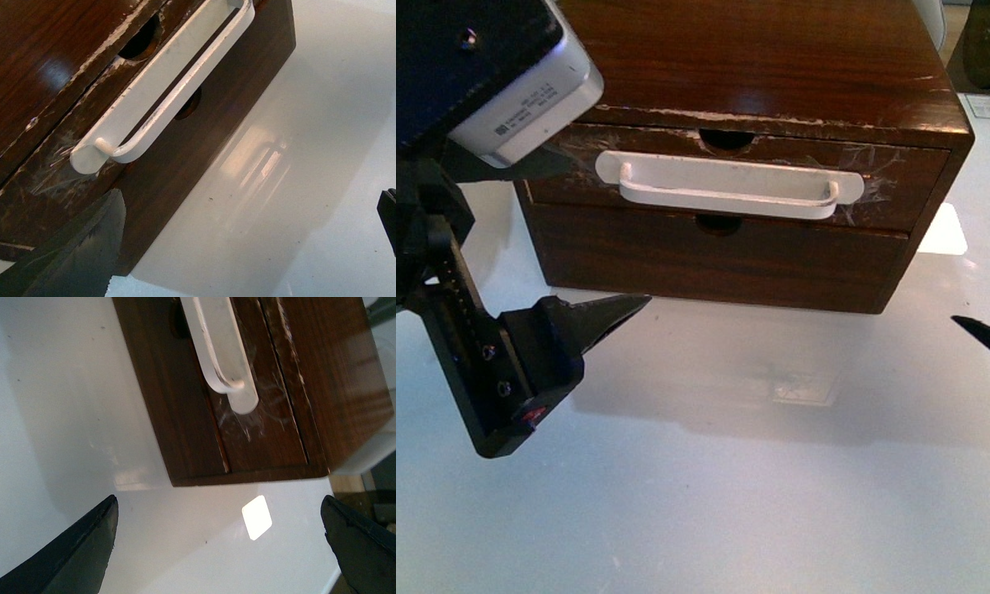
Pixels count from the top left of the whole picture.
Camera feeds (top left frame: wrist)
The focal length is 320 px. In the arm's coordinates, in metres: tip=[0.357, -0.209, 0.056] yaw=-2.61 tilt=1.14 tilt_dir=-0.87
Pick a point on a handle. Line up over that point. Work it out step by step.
Handle: at (168, 81)
Spot straight below the gripper: (309, 294)
Error right in the picture: about -0.074 m
Error up in the picture: about 0.132 m
Picture right, in the arm's axes = (cos(yaw), sin(yaw)) = (cos(-2.61), sin(-2.61)) = (-0.862, -0.507)
Picture up, in the arm's axes = (-sin(yaw), cos(yaw)) = (0.507, -0.862)
Move = error right * picture right + error up * picture up = -0.074 * (-0.862, -0.507) + 0.132 * (0.507, -0.862) = (0.131, -0.076) m
Goal = tip + move = (0.357, -0.209) + (0.131, -0.076) = (0.488, -0.285) m
Distance to move = sqrt(0.131^2 + (-0.076)^2) = 0.151 m
Lined up before the move (within 0.02 m)? 0.151 >= 0.02, so no
